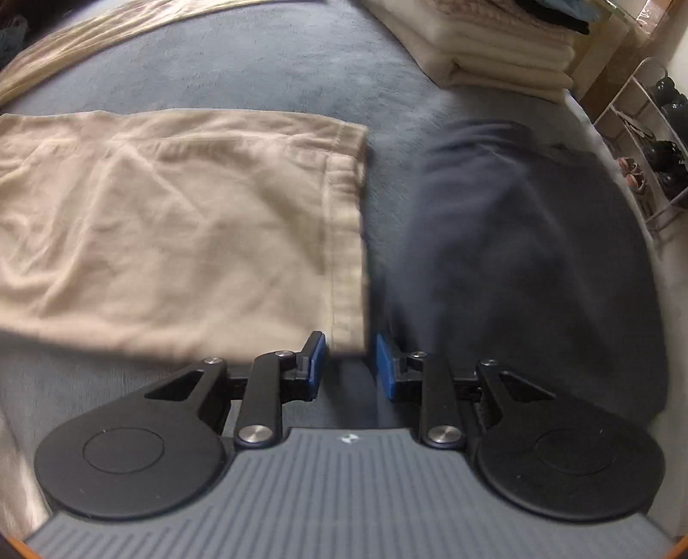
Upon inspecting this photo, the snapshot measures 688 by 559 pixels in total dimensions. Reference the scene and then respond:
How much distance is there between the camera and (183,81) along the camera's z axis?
0.225 metres

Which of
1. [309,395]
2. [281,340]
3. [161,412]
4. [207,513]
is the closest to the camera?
[207,513]

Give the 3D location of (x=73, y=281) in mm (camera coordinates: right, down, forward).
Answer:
(-168, -3, 141)

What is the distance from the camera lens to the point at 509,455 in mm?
50

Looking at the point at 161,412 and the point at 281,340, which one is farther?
the point at 281,340

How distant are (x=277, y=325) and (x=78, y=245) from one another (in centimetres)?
14.4

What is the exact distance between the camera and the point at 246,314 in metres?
0.156

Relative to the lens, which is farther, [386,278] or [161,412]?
[386,278]

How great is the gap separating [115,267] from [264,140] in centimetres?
12.5

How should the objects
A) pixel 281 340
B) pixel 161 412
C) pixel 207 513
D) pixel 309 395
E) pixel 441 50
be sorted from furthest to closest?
pixel 441 50 → pixel 281 340 → pixel 309 395 → pixel 161 412 → pixel 207 513

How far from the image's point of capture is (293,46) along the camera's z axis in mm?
258

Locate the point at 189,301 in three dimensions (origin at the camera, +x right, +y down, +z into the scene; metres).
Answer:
(-0.085, 0.008, 0.155)

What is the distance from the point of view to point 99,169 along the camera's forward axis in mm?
173

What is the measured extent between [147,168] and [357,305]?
0.551 ft

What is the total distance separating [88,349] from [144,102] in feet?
0.719

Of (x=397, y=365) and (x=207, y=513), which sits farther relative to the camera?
(x=397, y=365)

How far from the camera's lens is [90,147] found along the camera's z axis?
179mm

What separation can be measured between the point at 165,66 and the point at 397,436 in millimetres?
368

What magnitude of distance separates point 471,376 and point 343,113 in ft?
0.705

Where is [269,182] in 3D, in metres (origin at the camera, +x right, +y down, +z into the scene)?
(-0.048, -0.063, 0.182)

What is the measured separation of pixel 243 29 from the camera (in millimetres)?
263

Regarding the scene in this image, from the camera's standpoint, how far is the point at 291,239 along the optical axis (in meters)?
0.174

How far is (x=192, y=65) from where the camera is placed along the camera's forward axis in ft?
0.765
